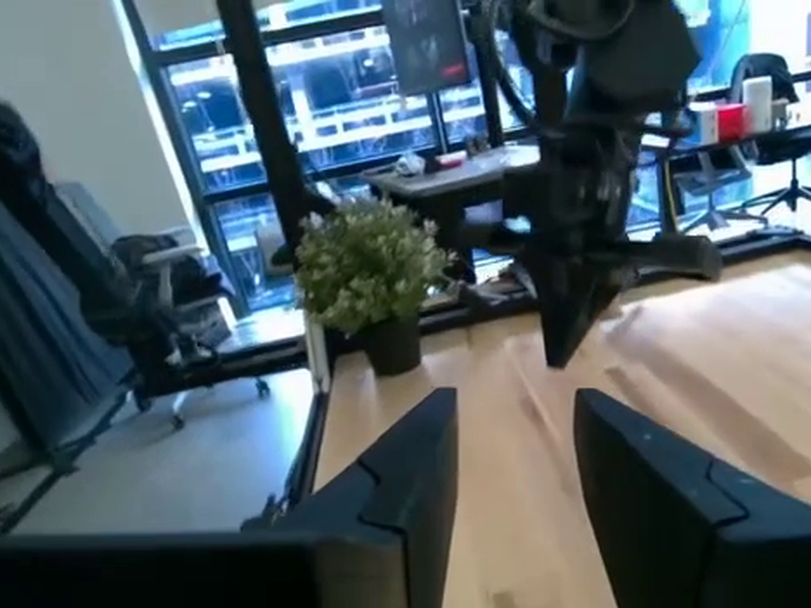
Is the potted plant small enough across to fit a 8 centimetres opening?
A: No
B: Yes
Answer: A
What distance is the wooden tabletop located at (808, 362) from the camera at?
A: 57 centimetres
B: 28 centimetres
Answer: A
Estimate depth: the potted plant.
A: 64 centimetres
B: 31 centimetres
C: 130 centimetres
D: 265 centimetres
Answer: A
